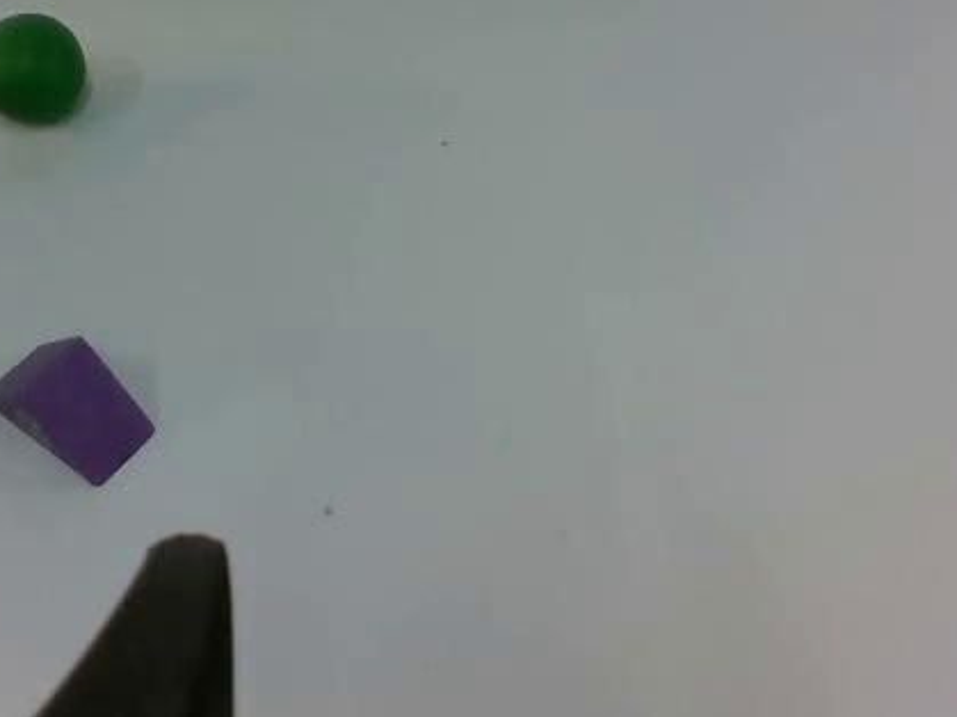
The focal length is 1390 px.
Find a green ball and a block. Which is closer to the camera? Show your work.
Green ball: at (30, 71), depth ≈ 55.8 cm
Block: at (60, 396), depth ≈ 45.8 cm
Depths: 45.8 < 55.8
Answer: block
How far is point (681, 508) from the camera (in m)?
0.438
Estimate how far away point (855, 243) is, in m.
0.504
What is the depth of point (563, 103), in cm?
56.1
